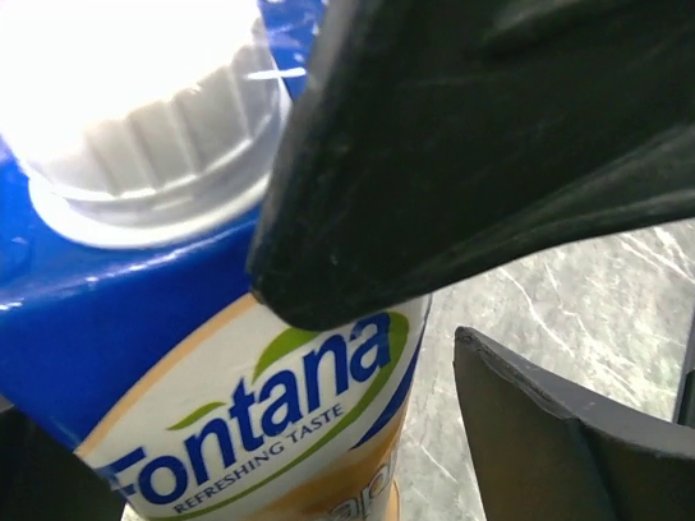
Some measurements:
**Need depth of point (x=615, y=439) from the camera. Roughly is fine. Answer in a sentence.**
Point (x=615, y=439) sits 7 cm from the camera.

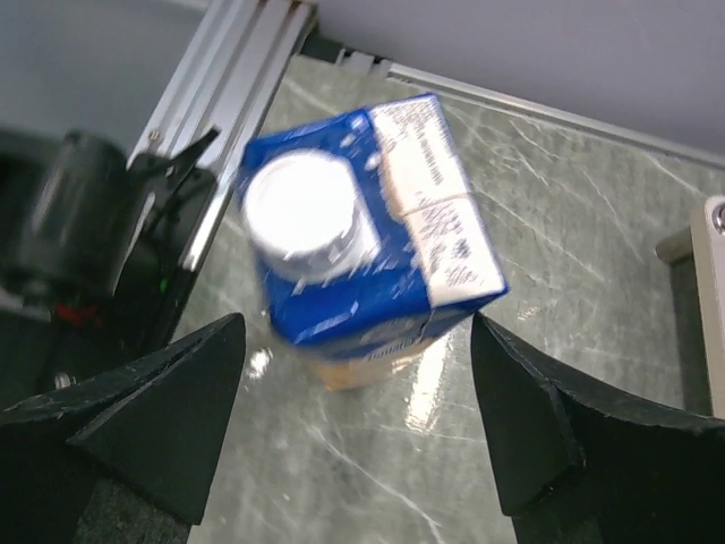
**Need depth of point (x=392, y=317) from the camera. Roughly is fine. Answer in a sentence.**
Point (x=392, y=317) sits 12 cm from the camera.

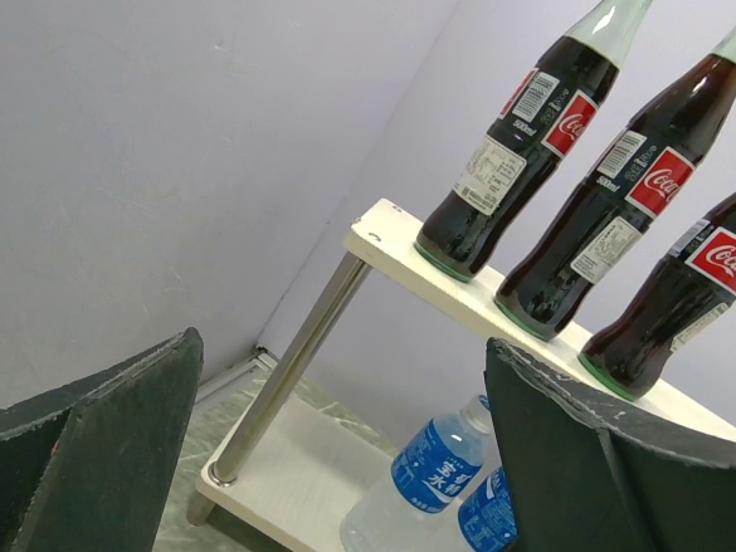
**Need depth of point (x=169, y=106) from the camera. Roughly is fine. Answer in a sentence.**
Point (x=169, y=106) sits 33 cm from the camera.

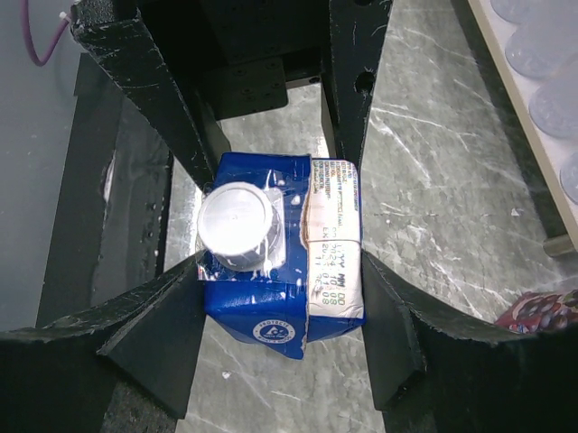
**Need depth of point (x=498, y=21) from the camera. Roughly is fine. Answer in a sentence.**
Point (x=498, y=21) sits 43 cm from the camera.

